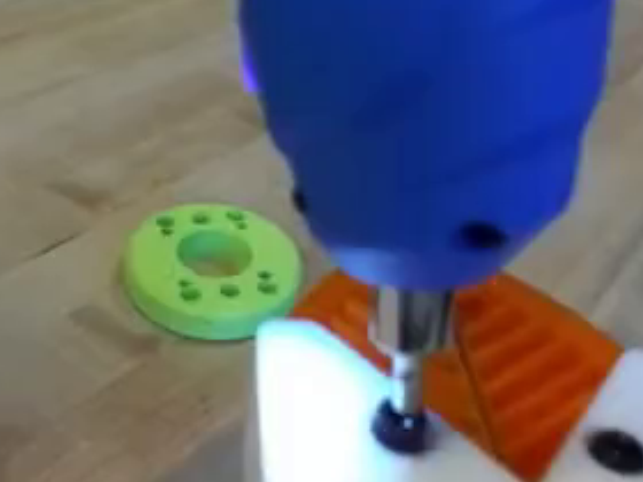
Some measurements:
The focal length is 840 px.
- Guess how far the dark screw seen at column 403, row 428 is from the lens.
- 4.6 inches
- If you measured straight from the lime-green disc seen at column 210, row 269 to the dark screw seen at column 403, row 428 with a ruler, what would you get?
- 12.4 inches
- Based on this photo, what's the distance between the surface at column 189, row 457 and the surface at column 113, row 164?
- 8.7 inches
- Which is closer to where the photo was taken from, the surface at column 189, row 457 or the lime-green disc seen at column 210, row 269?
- the surface at column 189, row 457
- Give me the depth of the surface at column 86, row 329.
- 15.1 inches
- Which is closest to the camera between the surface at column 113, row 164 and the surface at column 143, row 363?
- the surface at column 143, row 363
